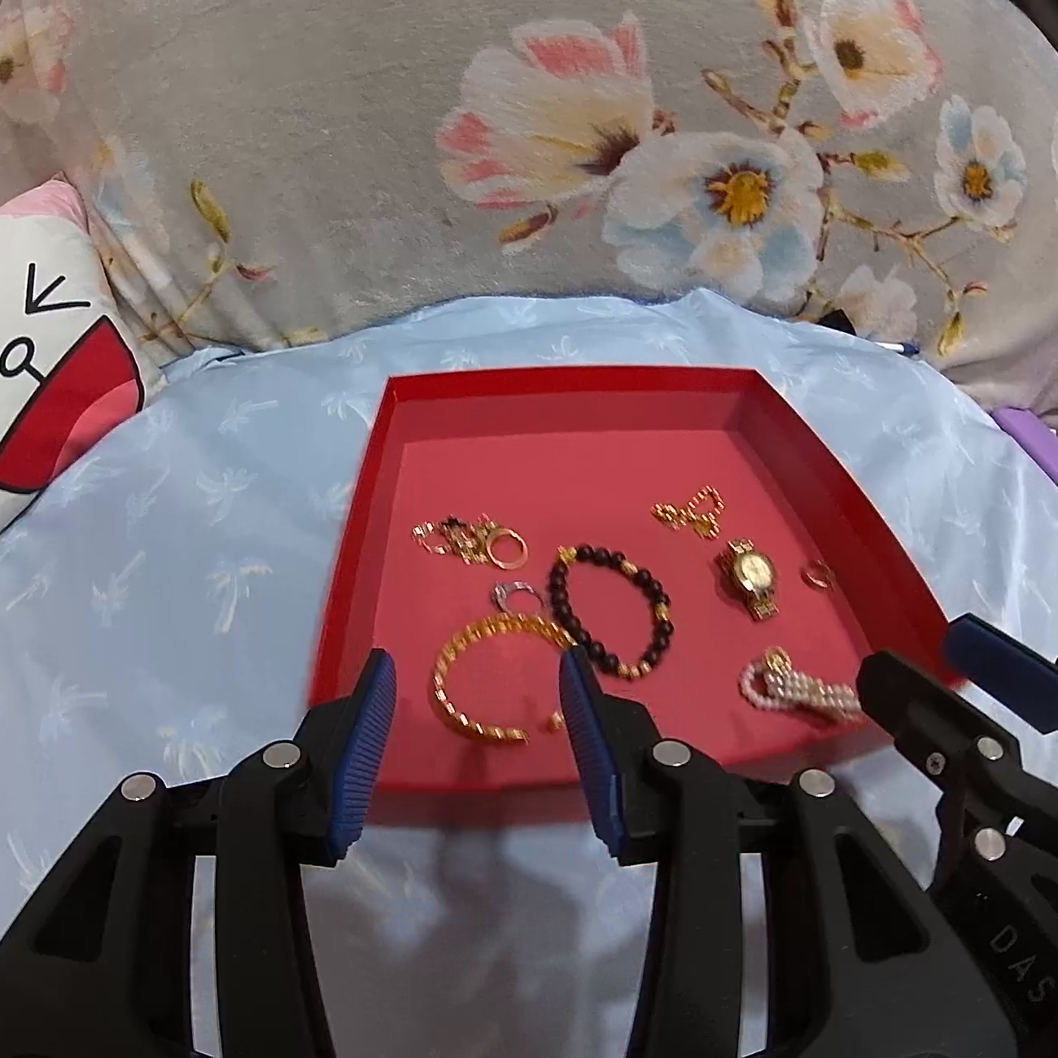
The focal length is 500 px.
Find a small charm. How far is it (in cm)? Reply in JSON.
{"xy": [472, 541], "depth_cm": 25.0}
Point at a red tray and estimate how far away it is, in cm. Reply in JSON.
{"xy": [562, 453], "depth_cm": 30.1}
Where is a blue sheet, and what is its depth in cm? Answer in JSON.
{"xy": [137, 626], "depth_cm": 22.0}
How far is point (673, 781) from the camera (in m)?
0.069
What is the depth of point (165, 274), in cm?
39.4
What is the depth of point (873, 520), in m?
0.181
